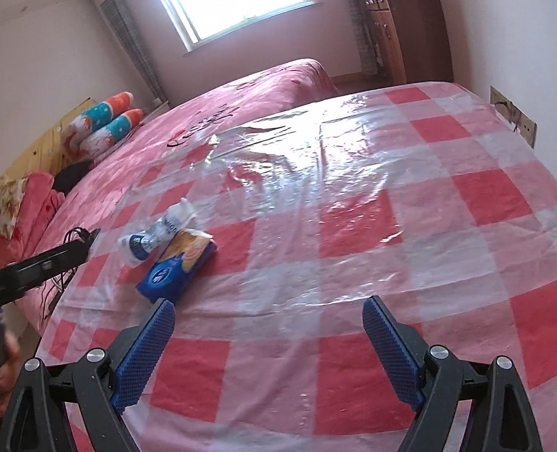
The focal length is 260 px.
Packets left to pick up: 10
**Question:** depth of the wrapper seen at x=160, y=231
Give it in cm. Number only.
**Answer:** 23.4

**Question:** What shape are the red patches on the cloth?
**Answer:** Roughly square

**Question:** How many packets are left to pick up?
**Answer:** There are 10 packets left to pick up.

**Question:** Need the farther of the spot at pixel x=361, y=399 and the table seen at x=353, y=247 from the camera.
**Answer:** table seen at x=353, y=247

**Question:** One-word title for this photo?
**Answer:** Tabletop

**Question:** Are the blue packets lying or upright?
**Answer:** Lying

